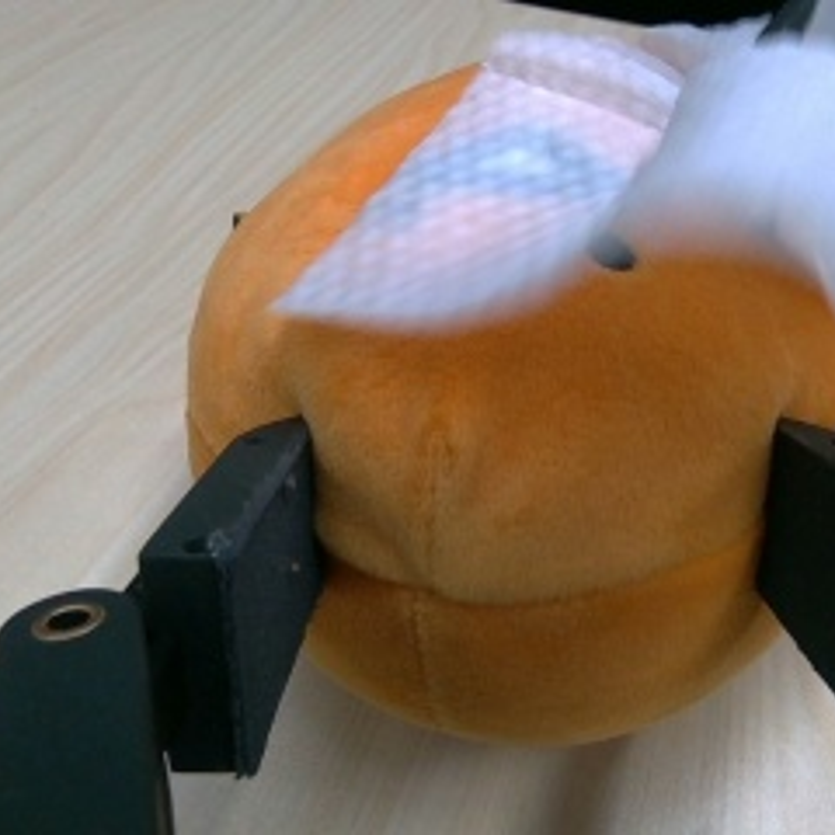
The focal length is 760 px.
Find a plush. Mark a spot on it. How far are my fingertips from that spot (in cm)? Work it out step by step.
Where the fingertips would meet: at (540, 431), depth ≈ 11.2 cm
Plush: at (541, 443), depth ≈ 8.4 cm
Forward = object depth − fingertip depth = 8.4 − 11.2 = -2.8 cm
Right of the fingertips ≈ -0.2 cm
Down from the fingertips ≈ 0.1 cm
Distance = √(forward² + right² + down²) = √((-2.8)² + (-0.2)² + 0.1²) = 2.8 cm
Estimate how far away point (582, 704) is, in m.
0.093
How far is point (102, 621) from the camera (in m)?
0.064
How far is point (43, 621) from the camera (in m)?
0.064
